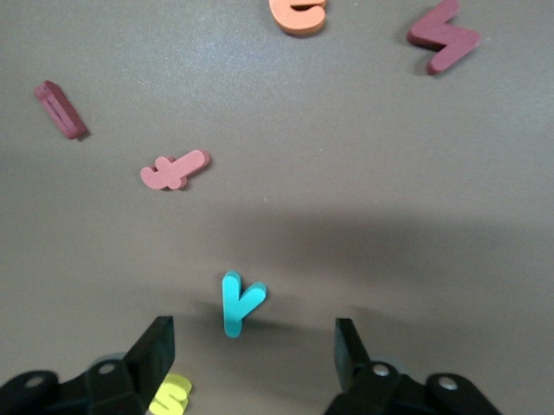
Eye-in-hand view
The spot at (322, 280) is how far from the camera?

Around 17.7cm

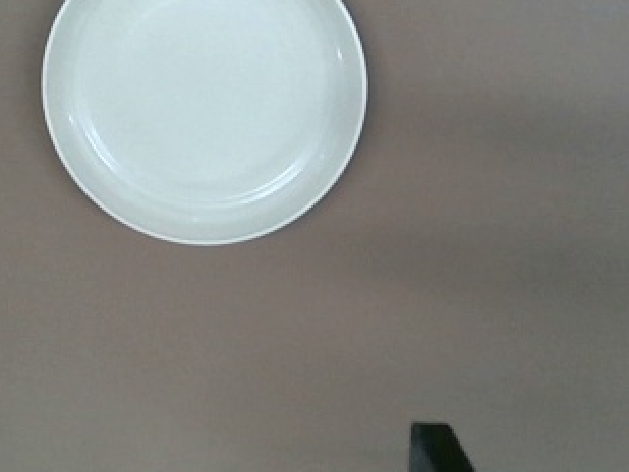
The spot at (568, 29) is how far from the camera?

Around 49.7cm

